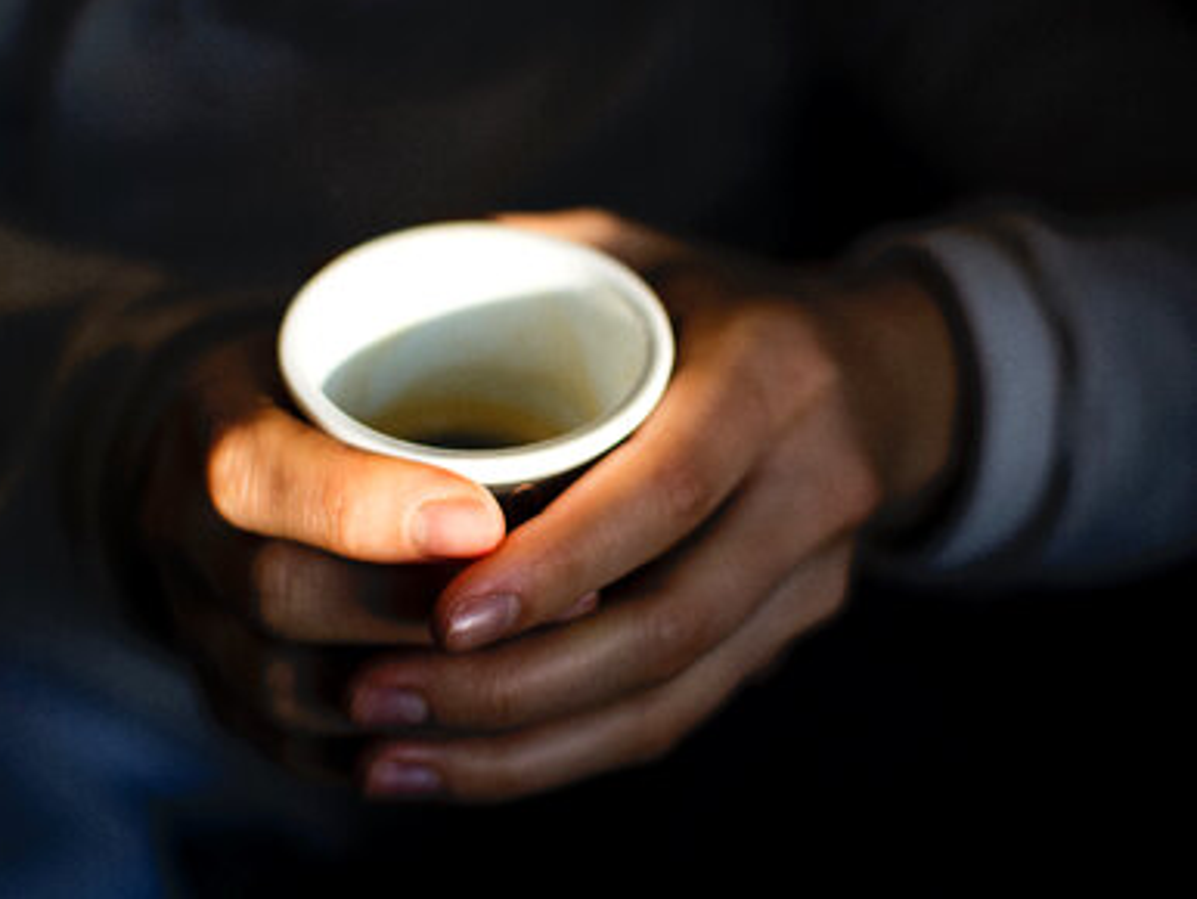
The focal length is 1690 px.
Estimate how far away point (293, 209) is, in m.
0.500
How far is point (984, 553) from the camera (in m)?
0.411
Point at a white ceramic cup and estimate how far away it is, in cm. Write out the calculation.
Position in the image: (479, 351)
Endpoints: (280, 339), (671, 361)
Apparent size = sqrt((671 - 280)^2 + (361 - 339)^2) = 392 px
Actual size ≈ 8.0 cm
Distance = focal length * actual size / apparent size = 1690 * 8.0 / 392 = 34.5 cm
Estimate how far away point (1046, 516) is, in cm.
40.5
